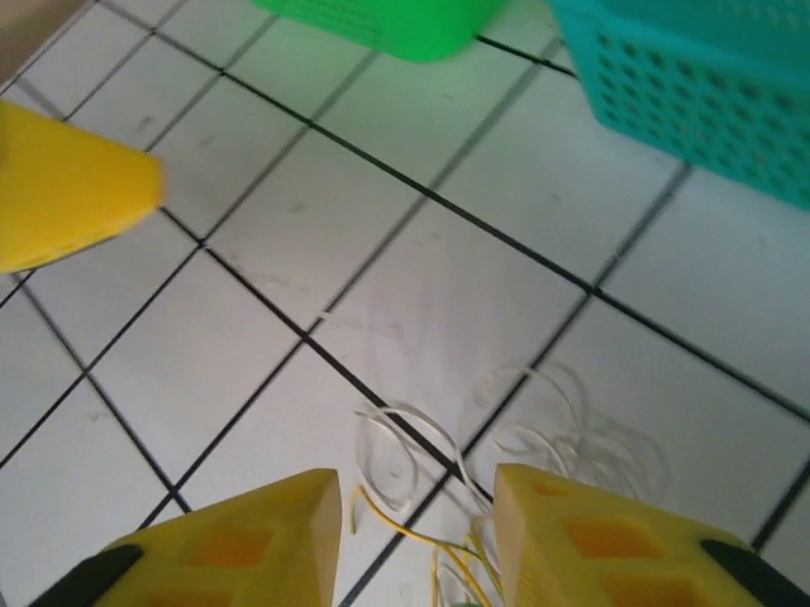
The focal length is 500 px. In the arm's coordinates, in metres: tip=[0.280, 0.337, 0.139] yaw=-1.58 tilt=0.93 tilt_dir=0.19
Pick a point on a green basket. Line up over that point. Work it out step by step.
Green basket: pixel (418, 30)
Where the gripper would land: (494, 520)
Error right in the picture ≈ -0.013 m
Error up in the picture ≈ 0.242 m
Picture right, in the arm's axes = (cos(yaw), sin(yaw)) = (cos(-1.58), sin(-1.58)) = (-0.009, -1.000)
Picture up, in the arm's axes = (-sin(yaw), cos(yaw)) = (1.000, -0.009)
Move = error right · picture right + error up · picture up = -0.013 · (-0.009, -1.000) + 0.242 · (1.000, -0.009) = (0.242, 0.011) m
Target = tip + move = (0.280, 0.337) + (0.242, 0.011) = (0.522, 0.348) m
Length of the move = √(0.242² + 0.011²) = 0.242 m
Lined up before moving (within 0.02 m)? 0.242 ≥ 0.02, so no
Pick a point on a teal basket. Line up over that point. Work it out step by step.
Teal basket: pixel (701, 79)
Where the gripper would land: (494, 520)
Error right in the picture ≈ 0.091 m
Error up in the picture ≈ 0.131 m
Picture right, in the arm's axes = (cos(yaw), sin(yaw)) = (cos(-1.58), sin(-1.58)) = (-0.009, -1.000)
Picture up, in the arm's axes = (-sin(yaw), cos(yaw)) = (1.000, -0.009)
Move = error right · picture right + error up · picture up = 0.091 · (-0.009, -1.000) + 0.131 · (1.000, -0.009) = (0.130, -0.092) m
Target = tip + move = (0.280, 0.337) + (0.130, -0.092) = (0.410, 0.245) m
Length of the move = √(0.130² + (-0.092)²) = 0.159 m
Lined up before moving (within 0.02 m)? 0.159 ≥ 0.02, so no
